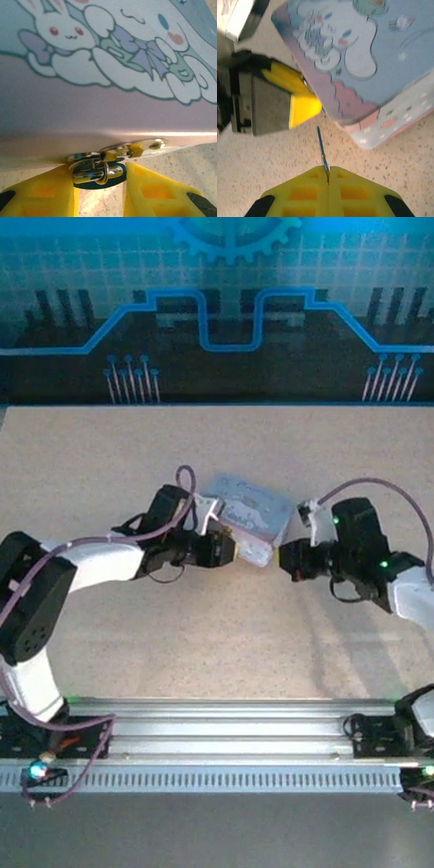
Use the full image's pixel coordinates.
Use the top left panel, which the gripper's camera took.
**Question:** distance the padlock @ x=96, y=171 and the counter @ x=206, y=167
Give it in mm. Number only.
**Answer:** 238

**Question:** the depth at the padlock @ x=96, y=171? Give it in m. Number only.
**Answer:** 0.072

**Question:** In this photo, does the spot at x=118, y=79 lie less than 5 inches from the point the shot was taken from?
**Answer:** Yes.

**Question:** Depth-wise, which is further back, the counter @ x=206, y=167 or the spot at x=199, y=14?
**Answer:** counter @ x=206, y=167

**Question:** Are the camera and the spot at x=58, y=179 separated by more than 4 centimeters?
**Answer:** Yes.

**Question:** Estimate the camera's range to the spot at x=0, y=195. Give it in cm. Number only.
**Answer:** 5.9

